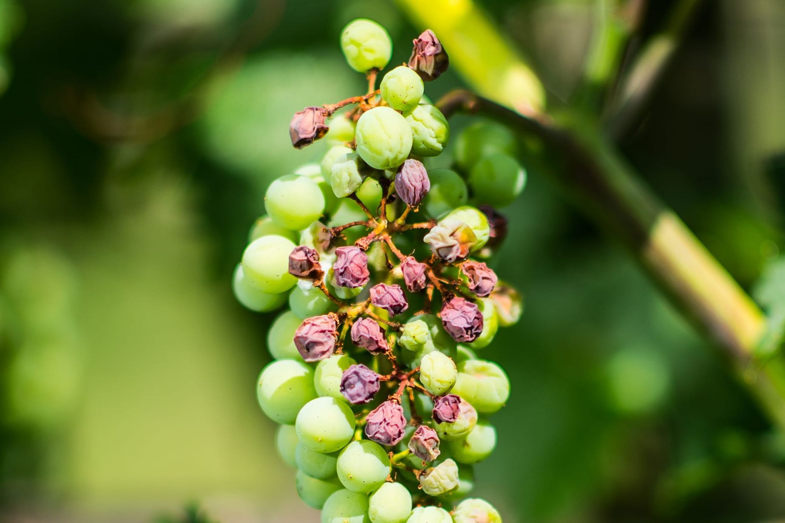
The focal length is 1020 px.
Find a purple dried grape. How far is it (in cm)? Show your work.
Location: (429, 57)
Endpoints: (425, 30), (432, 79)
Apparent size = √((432 - 425)² + (79 - 30)²) = 49 px
Real size ≈ 1.1 cm
Distance from the camera = focal length · real size / apparent size = 1020 · 1.1 / 49 = 22.9 cm
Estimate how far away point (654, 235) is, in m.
0.294
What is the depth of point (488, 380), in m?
0.229
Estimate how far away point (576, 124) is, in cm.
29.9
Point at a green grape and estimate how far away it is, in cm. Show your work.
Location: (483, 143)
Endpoints: (455, 152), (512, 133)
Apparent size = √((512 - 455)² + (152 - 133)²) = 60 px
Real size ≈ 1.5 cm
Distance from the camera = focal length · real size / apparent size = 1020 · 1.5 / 60 = 25.5 cm
